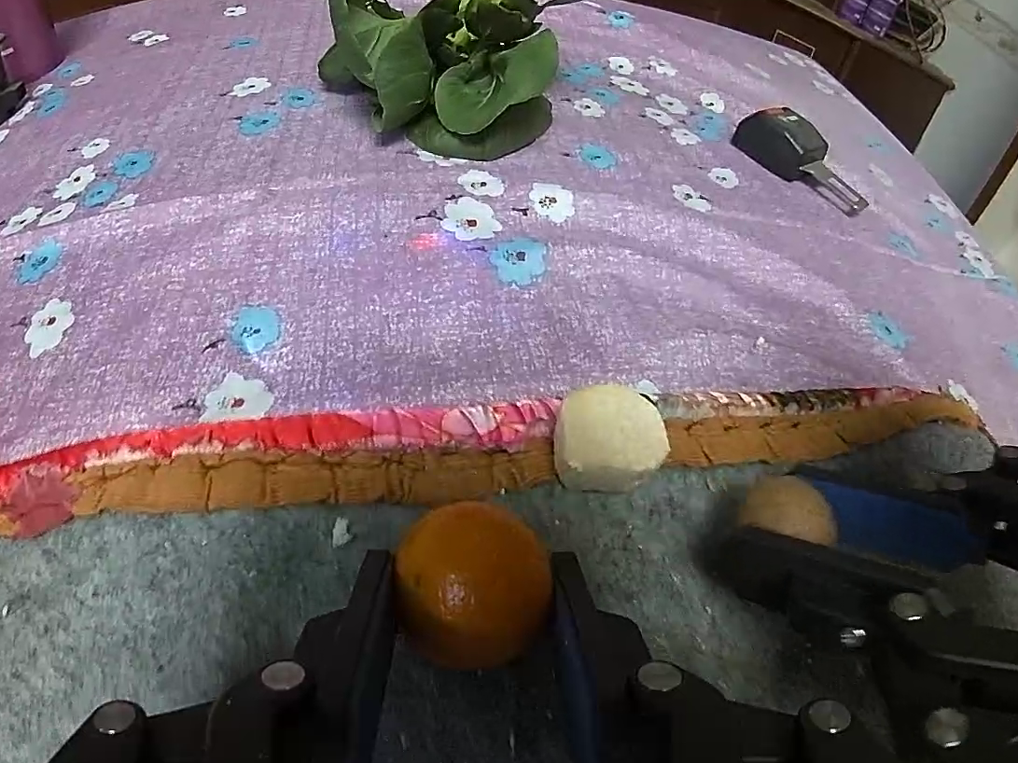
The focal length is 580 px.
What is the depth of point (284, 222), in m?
0.196
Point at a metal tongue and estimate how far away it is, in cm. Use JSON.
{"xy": [837, 188], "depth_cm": 26.5}
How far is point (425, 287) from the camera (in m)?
0.184
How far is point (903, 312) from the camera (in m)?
0.220
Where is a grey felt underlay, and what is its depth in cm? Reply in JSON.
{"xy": [180, 610], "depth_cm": 11.4}
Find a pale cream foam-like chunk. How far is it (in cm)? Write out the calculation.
Location: (609, 437)
Endpoints: (612, 383), (612, 492)
Size in the image = 492 - 383 = 109 px
Physical size: about 2.7 cm
Distance from the camera = focal length * physical size / size in the image = 580 * 2.7 / 109 = 14.4 cm
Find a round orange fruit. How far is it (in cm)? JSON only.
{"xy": [474, 582], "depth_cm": 9.9}
